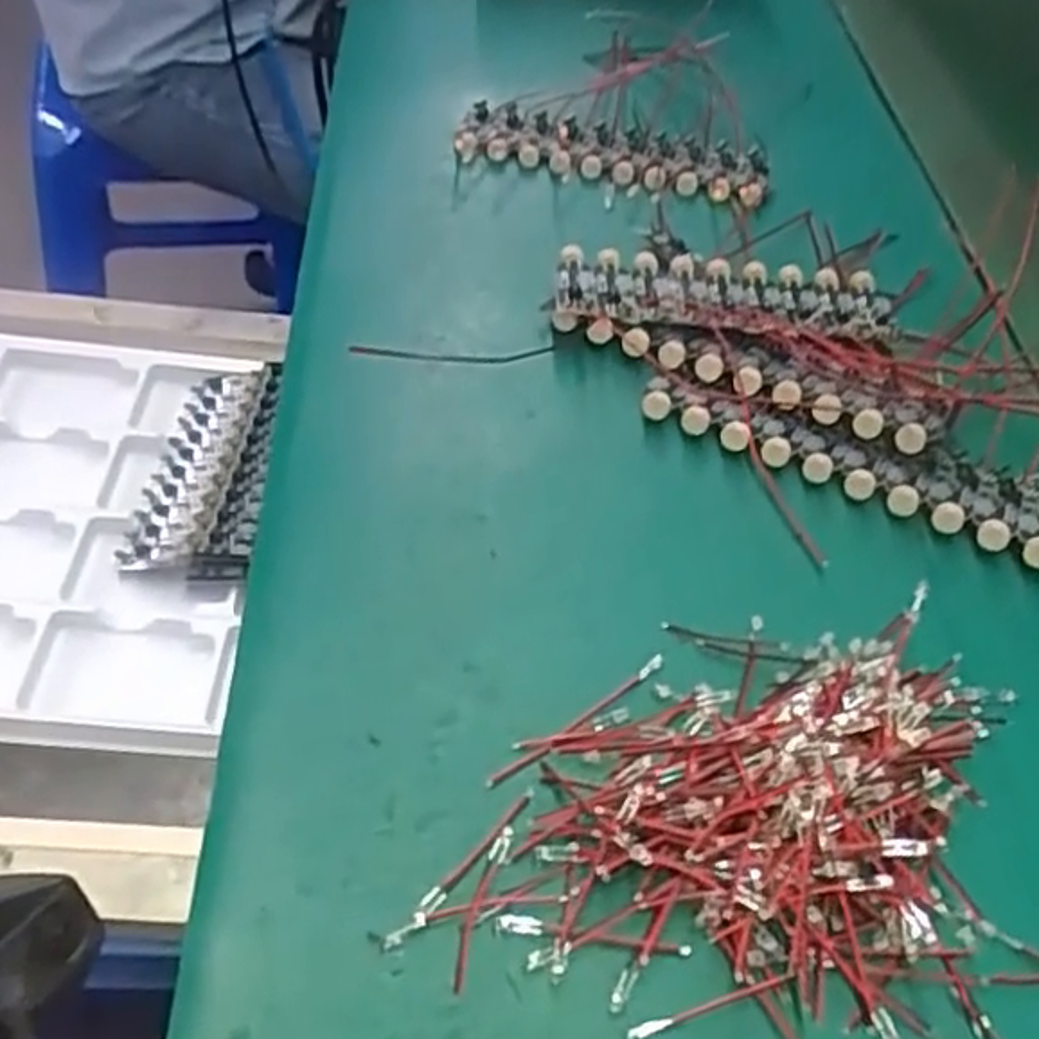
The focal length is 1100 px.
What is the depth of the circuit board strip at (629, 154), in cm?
55.2
